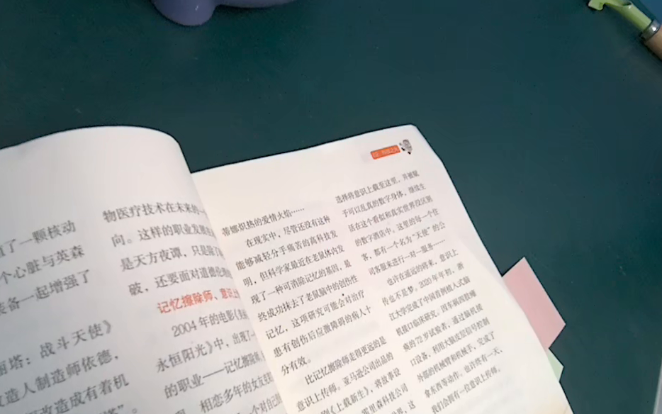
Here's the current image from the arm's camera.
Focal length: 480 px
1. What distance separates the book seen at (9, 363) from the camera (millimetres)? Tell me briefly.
Looks like 146mm.
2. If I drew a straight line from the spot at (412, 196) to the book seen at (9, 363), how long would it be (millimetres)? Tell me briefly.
roughly 206mm
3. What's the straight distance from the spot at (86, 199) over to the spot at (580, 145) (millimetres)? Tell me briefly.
The distance is about 364mm.
